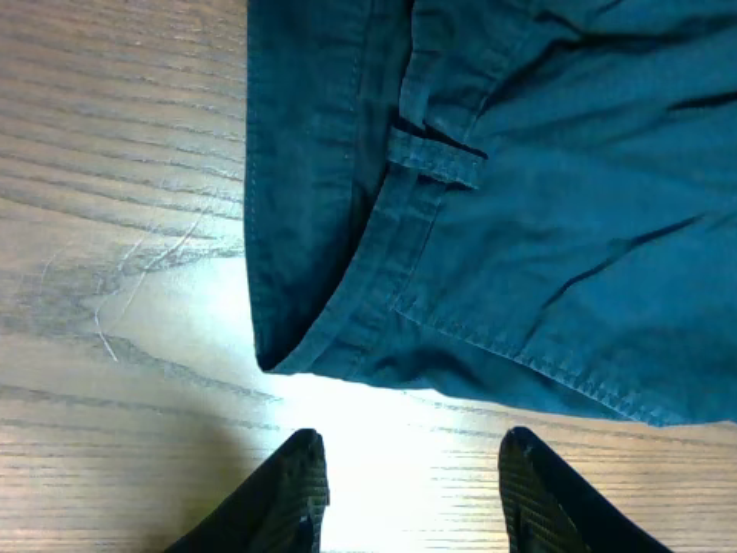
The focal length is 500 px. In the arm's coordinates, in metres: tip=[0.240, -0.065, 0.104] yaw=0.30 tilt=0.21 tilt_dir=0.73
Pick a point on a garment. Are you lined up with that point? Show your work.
Garment: pixel (575, 183)
Where the gripper would land: (362, 270)
Offset right in the image ≈ 0.084 m
Offset up in the image ≈ 0.029 m
Image right, in the arm's axes = (cos(yaw), sin(yaw)) = (cos(0.30), sin(0.30)) = (0.955, 0.296)
Image up, in the arm's axes = (-sin(yaw), cos(yaw)) = (-0.296, 0.955)
Move = offset right * image right + offset up * image up = 0.084 * (0.955, 0.296) + 0.029 * (-0.296, 0.955) = (0.072, 0.053) m
New position = tip + move = (0.240, -0.065) + (0.072, 0.053) = (0.312, -0.012) m
Length of the move = sqrt(0.072^2 + 0.053^2) = 0.089 m
Lined up (within 0.02 m)? 0.089 >= 0.02, so no
